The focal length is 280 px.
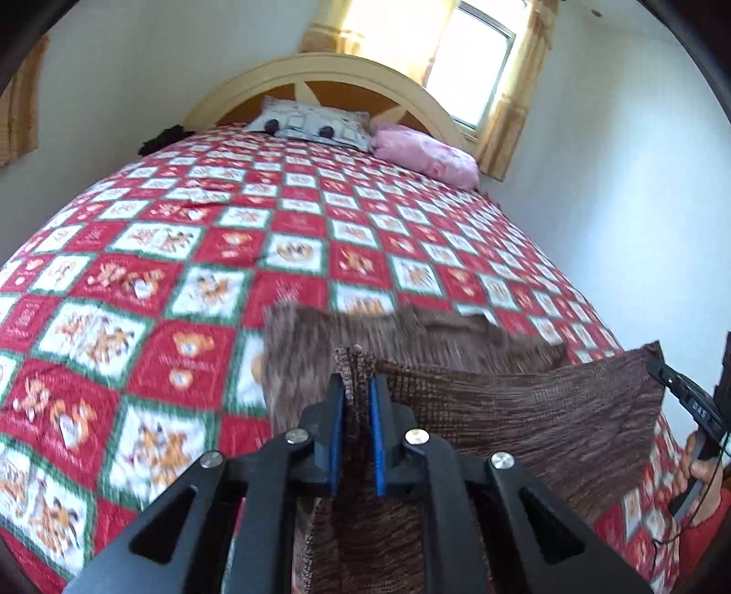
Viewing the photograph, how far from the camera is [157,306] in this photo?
24.0cm

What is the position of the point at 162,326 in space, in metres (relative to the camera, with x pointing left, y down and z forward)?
(0.192, 0.015, 0.226)

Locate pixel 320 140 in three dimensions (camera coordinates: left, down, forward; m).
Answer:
(0.173, -0.796, 1.111)

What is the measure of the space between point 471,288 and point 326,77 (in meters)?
1.447

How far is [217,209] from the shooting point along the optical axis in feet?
1.348

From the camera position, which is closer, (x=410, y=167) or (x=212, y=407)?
(x=212, y=407)

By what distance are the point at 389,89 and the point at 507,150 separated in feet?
2.854

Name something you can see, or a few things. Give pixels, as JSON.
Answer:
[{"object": "brown knitted garment", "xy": [525, 401]}]

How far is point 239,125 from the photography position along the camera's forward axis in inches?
45.68

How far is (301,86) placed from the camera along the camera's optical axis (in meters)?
1.132

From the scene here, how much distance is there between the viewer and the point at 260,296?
0.294 meters

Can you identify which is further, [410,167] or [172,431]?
[410,167]

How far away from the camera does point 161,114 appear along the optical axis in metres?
1.045

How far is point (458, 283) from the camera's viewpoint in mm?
445

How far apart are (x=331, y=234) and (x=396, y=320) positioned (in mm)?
199

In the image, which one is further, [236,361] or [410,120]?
[410,120]

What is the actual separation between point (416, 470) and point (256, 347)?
0.211 meters

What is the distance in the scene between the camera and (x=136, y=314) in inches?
8.74
